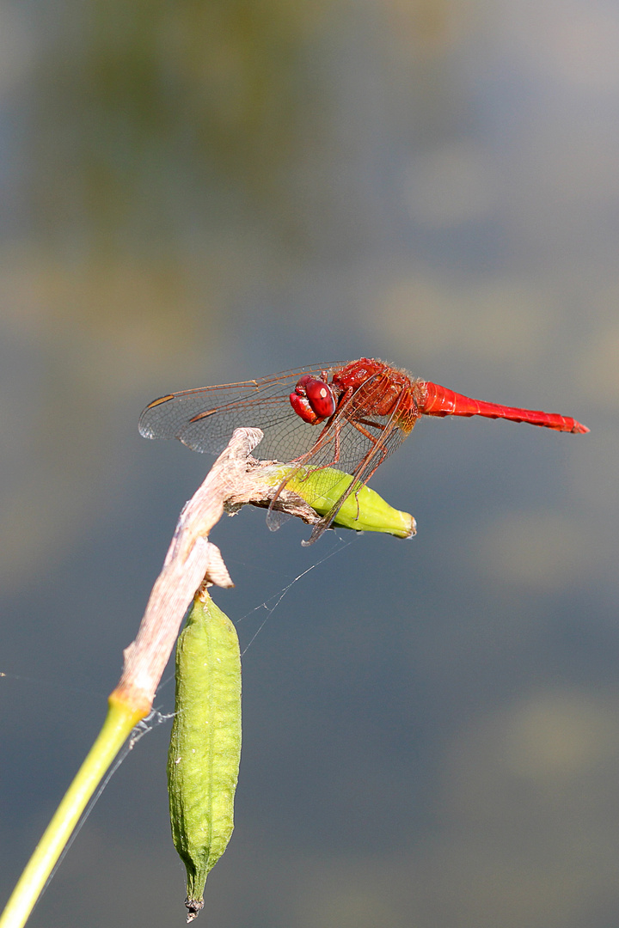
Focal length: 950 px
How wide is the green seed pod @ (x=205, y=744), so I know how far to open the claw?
Probably around 9 millimetres.

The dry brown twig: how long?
Around 39 millimetres long.

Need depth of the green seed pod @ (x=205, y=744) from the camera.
Depth: 126 millimetres.

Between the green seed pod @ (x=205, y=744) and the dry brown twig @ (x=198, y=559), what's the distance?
It comes to 25 millimetres.

